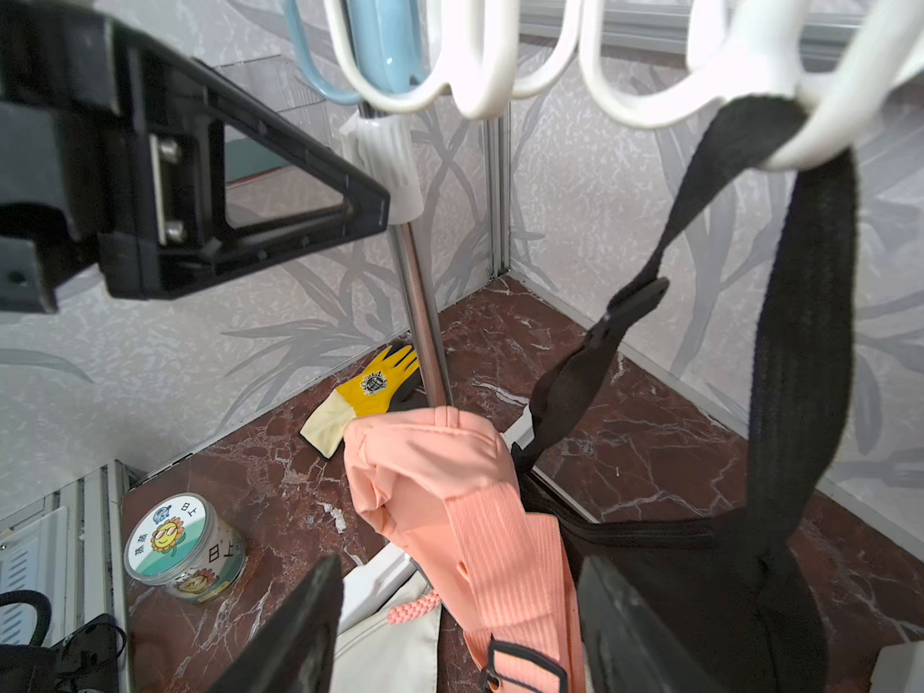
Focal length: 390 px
Operator: Up or down, going by the wrist camera, to point the end effector at the black strap at pixel <803, 338>?
Robot: Up.
Operator: From the fingertips, how far forward (along the gripper axis) is the black strap at pixel <803, 338>? Spell it out.
Robot: Four centimetres.
Operator: would 8 centimetres of forward travel leave the gripper short of the pink bag at pixel <426, 460>
Robot: Yes.
Operator: I'm aiming for the black strap at pixel <803, 338>: left or right from here?
Robot: Right.
